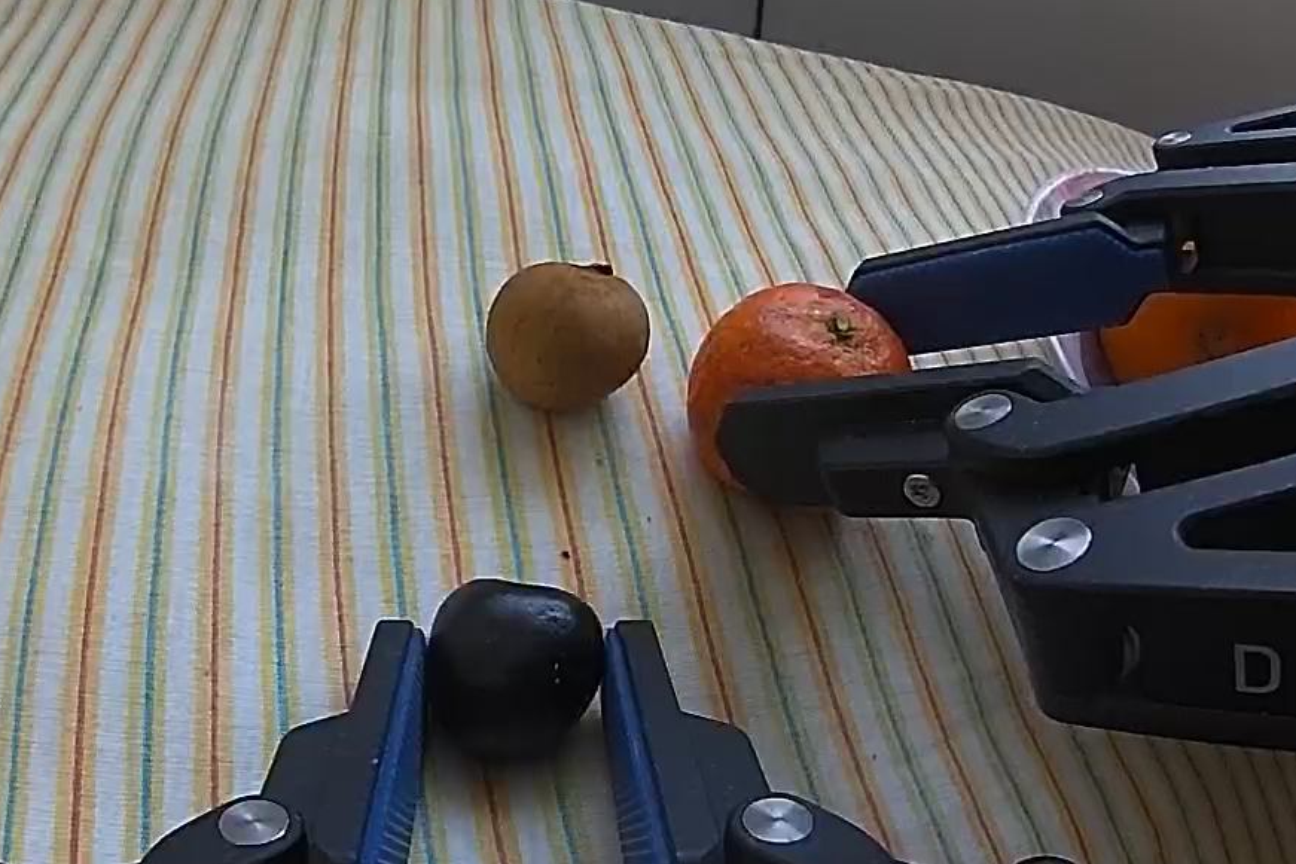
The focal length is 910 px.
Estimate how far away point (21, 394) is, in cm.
14.2
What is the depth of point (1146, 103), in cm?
45.8
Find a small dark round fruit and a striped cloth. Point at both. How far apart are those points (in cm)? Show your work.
Small dark round fruit: at (512, 656), depth: about 11.4 cm
Striped cloth: at (15, 394), depth: about 14.2 cm
Difference across the image: about 9.3 cm
Depth difference = 14.2 - 11.4 = 2.8 cm
Distance = sqrt(difference across the image^2 + depth difference^2) = sqrt(9.3^2 + 2.8^2) = 9.7 cm
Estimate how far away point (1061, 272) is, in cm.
12.5
